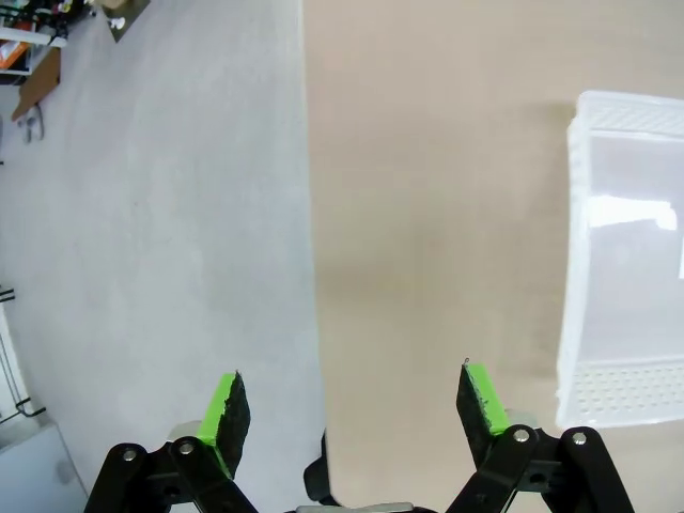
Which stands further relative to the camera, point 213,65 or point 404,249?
point 213,65

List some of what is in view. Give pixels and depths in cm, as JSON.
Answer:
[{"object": "basket", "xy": [631, 267], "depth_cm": 24.4}]

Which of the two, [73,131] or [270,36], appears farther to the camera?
[73,131]

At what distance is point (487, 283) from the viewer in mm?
288

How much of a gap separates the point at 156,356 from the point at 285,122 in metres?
1.20

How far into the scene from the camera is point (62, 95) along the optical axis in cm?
157.3

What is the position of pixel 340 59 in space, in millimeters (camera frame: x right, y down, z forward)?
(-1, -167, 289)

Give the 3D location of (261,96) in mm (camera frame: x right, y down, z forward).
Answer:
(-268, -550, 1192)

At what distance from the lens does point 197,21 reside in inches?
47.94

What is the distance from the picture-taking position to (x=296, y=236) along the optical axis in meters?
1.25

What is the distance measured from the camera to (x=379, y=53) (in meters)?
0.28

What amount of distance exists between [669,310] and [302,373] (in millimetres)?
1243

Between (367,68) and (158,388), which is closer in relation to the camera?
(367,68)

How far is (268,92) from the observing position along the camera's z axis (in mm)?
1180

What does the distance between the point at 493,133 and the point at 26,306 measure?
3052 millimetres

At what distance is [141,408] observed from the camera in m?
1.76

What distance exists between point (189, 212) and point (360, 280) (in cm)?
123.1

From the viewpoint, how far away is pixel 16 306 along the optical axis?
221.0cm
